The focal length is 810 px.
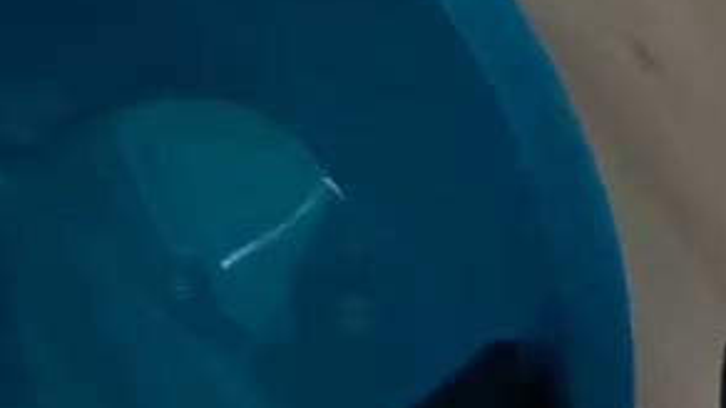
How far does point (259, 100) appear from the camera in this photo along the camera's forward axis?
142mm

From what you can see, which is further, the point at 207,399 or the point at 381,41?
the point at 207,399

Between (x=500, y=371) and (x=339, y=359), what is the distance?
56mm

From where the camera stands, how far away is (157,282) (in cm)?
15.4

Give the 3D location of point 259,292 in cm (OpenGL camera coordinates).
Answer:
(-1.7, -1.6, -14.9)

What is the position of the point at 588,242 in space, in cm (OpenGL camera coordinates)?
(2.6, -0.4, -9.1)

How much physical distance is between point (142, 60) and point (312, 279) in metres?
0.046

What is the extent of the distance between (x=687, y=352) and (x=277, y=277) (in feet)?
0.258

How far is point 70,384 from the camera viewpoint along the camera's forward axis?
0.159 metres

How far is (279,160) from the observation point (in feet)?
0.476

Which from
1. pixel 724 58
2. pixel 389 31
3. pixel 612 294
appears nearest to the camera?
pixel 612 294

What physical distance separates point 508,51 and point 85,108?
0.283ft

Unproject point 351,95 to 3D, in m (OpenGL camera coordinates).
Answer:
(-0.001, 0.016, -0.127)

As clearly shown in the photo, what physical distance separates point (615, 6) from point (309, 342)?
0.083m

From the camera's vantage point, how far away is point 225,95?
5.68 inches

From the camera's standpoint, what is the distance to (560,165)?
9.2 cm

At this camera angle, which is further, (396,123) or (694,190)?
(694,190)

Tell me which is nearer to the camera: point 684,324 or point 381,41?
point 381,41

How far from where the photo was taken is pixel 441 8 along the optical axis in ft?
0.315

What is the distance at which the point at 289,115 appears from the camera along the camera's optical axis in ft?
0.459

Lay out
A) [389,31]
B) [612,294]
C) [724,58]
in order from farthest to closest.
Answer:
[724,58]
[389,31]
[612,294]

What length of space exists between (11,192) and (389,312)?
0.072 meters

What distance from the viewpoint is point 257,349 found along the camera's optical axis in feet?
0.493
